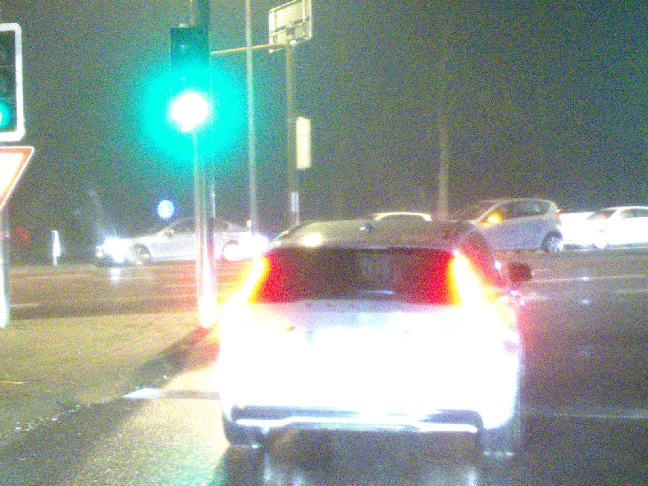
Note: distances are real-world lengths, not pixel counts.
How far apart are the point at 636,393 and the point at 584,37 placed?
184 ft

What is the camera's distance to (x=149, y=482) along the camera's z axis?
26.0 ft

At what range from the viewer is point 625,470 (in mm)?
8243

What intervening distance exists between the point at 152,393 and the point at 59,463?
10.1 feet

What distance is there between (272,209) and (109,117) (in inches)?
1208

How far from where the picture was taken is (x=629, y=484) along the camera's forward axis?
776cm

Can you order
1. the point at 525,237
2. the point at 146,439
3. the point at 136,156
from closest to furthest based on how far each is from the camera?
the point at 146,439 → the point at 525,237 → the point at 136,156

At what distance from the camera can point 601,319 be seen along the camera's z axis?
18.1 meters

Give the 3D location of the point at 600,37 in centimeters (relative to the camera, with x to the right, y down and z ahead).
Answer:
(1306, -964, 6553)

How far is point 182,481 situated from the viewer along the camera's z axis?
25.6ft

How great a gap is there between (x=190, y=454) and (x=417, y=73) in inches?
1706

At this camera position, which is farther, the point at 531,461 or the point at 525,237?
the point at 525,237

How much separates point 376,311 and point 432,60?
46.9 m

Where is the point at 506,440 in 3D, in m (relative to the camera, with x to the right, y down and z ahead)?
(1.01, 1.09, 7.68)

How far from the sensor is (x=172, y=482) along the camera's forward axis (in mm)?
7809

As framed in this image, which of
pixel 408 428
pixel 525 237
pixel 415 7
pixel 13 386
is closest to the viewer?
pixel 408 428

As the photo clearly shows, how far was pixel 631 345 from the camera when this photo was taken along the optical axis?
15.3 meters

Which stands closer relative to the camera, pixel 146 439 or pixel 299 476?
pixel 299 476

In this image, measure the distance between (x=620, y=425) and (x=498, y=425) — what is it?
8.33 feet

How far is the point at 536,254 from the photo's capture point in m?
34.2

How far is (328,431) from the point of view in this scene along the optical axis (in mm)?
7635

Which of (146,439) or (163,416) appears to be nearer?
(146,439)

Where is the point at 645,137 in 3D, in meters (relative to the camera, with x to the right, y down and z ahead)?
(13.36, -4.34, 57.70)
